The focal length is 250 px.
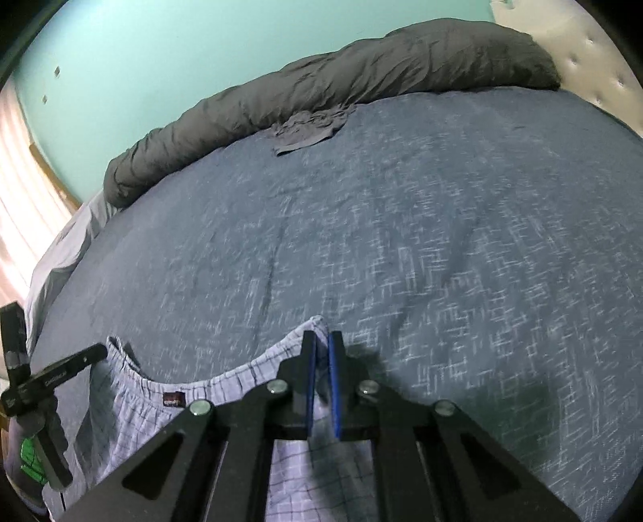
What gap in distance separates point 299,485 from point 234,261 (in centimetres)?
22.4

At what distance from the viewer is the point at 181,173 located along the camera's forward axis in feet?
2.24

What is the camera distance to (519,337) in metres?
0.12

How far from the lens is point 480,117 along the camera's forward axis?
1.067ft

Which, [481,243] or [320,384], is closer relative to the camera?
[320,384]

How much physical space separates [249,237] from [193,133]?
0.64 m

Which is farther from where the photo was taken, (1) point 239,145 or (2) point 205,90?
(2) point 205,90

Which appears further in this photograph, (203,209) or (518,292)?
(203,209)

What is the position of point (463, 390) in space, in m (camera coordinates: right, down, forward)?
(0.081, 0.067, 0.113)

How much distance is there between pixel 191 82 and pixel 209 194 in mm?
779

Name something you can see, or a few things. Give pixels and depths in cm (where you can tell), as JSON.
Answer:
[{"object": "shorts", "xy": [133, 402], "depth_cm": 16.3}, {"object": "lit curtain", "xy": [24, 193]}]

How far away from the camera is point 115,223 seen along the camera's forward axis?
0.73m

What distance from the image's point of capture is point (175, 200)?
20.33 inches

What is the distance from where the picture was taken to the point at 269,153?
0.48 m

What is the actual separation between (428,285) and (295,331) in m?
0.10

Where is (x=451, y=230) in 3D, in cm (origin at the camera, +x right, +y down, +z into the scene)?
(11.0, -3.8, 19.0)

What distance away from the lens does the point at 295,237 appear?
9.88 inches

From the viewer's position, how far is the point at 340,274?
0.652ft
